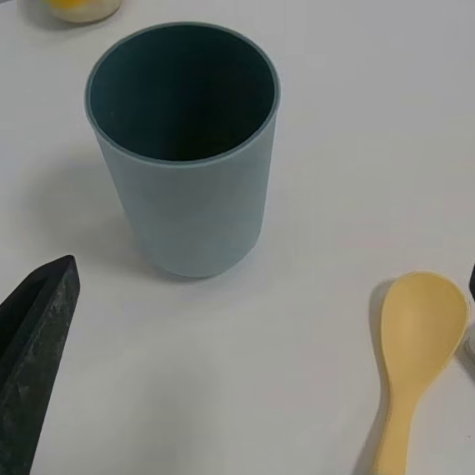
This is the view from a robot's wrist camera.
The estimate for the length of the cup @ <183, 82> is 11 centimetres.
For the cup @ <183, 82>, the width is 6 centimetres.
